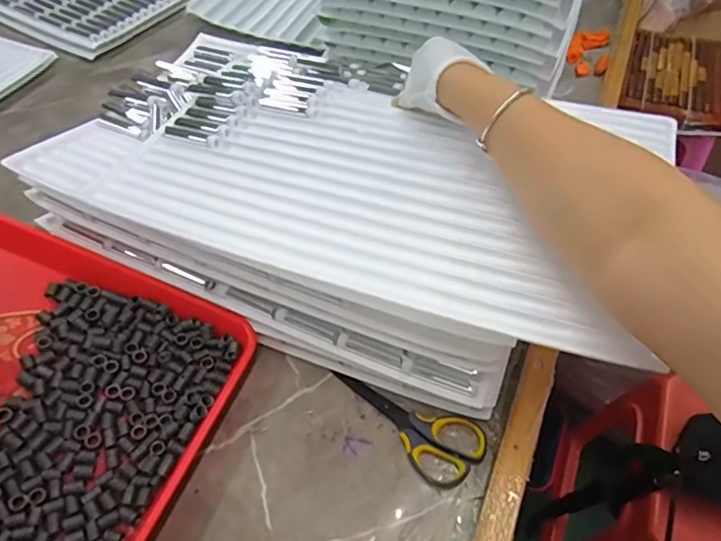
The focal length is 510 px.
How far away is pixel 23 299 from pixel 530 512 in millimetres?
915

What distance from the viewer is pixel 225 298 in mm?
504

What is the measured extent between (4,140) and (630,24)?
98.8 centimetres

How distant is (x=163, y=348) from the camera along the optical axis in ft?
1.668

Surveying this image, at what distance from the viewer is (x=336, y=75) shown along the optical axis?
1.913 ft

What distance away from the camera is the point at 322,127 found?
51.5cm

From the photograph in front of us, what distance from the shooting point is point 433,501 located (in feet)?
1.413

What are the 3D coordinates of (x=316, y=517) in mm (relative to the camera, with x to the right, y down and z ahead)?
(-36, 207, 432)

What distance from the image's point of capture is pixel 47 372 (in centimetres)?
48.0

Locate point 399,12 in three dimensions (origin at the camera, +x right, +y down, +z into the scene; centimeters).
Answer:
(4.9, -31.7, 62.6)

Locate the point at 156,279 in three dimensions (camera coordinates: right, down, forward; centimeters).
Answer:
(-20.2, 0.9, 52.9)

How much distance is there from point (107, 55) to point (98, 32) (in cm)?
4.5

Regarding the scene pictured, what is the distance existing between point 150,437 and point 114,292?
0.500 ft

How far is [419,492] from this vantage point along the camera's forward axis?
0.436 m

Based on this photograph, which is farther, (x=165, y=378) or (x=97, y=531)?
(x=165, y=378)

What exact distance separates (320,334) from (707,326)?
1.048ft

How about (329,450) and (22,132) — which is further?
(22,132)

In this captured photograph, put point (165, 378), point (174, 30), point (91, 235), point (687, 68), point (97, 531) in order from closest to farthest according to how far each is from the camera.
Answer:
point (97, 531) → point (165, 378) → point (91, 235) → point (174, 30) → point (687, 68)

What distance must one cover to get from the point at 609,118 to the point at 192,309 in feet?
1.553

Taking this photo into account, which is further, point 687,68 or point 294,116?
point 687,68

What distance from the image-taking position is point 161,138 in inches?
20.84

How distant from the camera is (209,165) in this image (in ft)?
1.646

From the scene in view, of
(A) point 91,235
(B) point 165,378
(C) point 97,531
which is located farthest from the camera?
(A) point 91,235
